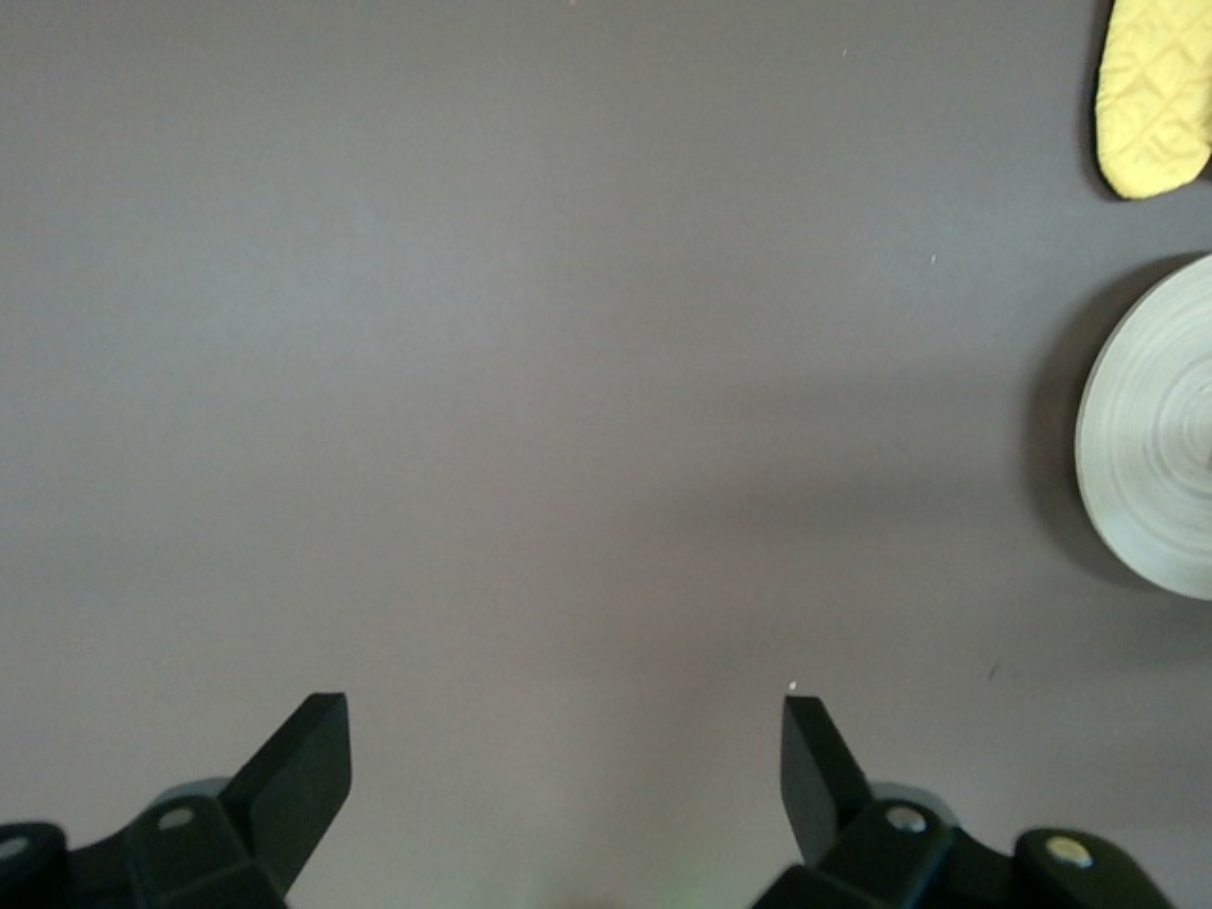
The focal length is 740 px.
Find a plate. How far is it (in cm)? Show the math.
Location: (1142, 444)
Endpoints: (1143, 296), (1143, 576)
Apparent span = 576 - 296 = 280 px
Real span ≈ 24.2 cm
Distance from the camera = focal length · real span / apparent span = 740 · 24.2 / 280 = 64.0 cm
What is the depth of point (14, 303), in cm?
60.0
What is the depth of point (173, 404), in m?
0.62
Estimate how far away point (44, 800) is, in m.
0.68
